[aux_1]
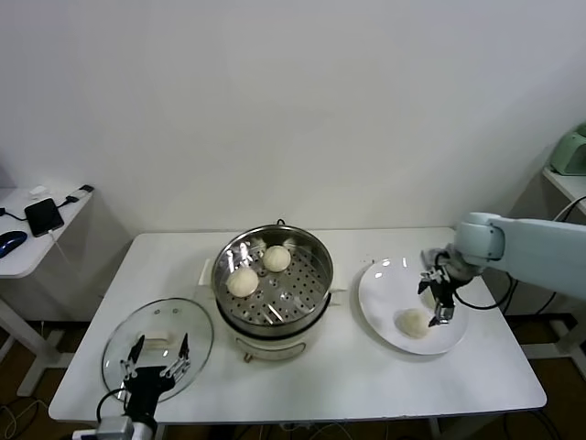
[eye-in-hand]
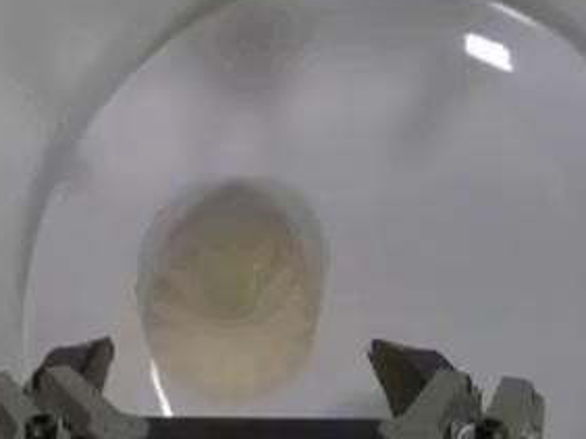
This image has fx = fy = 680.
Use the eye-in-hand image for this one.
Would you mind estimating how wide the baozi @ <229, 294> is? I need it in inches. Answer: 3.1 inches
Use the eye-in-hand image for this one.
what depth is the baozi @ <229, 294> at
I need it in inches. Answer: 11.0 inches
